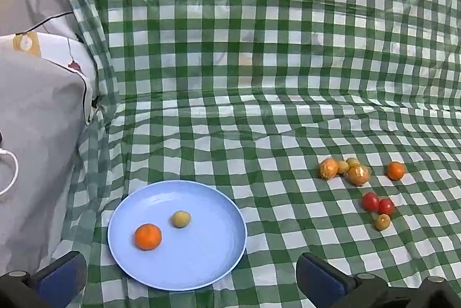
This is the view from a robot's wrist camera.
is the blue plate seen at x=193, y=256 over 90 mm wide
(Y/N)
Y

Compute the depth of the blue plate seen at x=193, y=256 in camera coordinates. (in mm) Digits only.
436

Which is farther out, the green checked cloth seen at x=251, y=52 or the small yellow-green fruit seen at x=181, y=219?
green checked cloth

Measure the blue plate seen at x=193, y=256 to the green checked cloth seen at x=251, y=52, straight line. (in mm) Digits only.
497

